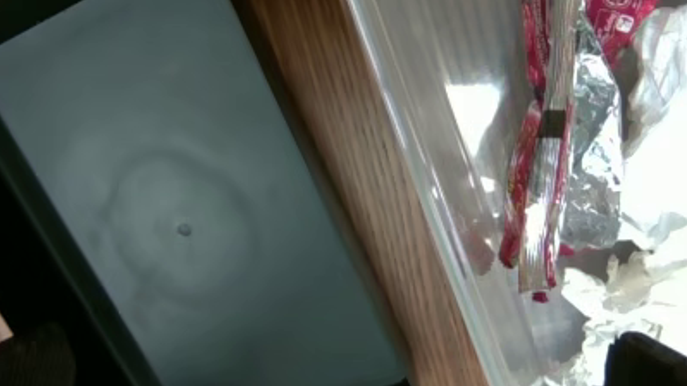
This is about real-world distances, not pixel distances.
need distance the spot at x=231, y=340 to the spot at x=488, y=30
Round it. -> 22 cm.
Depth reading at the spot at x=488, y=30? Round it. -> 24 cm.
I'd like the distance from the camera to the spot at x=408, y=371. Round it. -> 30 cm.
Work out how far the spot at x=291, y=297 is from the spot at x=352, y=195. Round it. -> 7 cm.
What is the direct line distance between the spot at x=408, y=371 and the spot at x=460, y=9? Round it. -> 18 cm.
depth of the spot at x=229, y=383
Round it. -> 33 cm.
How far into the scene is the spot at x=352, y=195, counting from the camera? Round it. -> 28 cm.
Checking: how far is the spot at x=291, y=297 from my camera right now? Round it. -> 31 cm.
